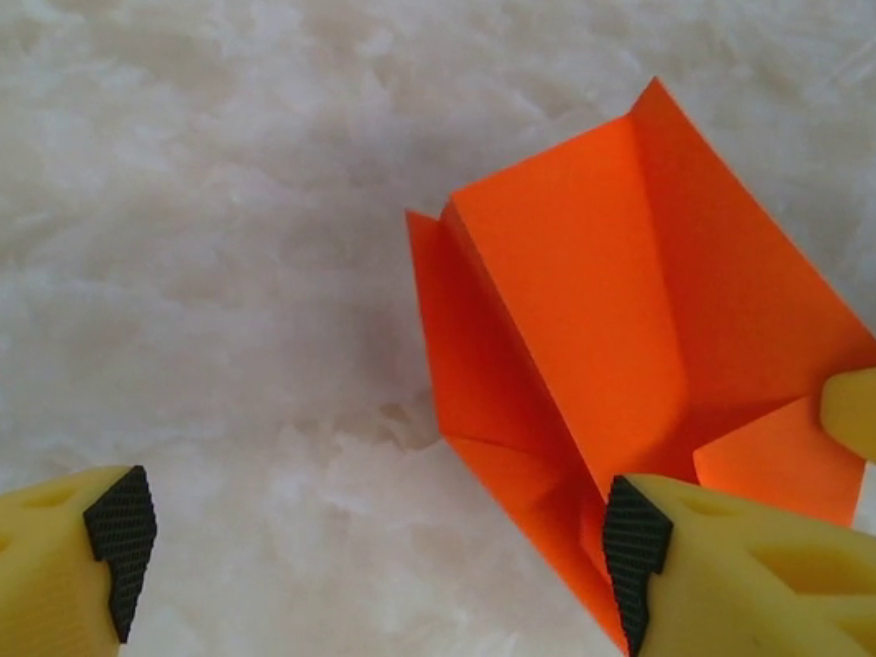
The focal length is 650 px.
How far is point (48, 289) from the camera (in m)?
0.27
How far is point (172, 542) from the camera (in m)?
0.24
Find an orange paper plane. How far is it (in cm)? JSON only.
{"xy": [626, 319], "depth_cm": 19.8}
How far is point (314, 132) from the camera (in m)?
0.33
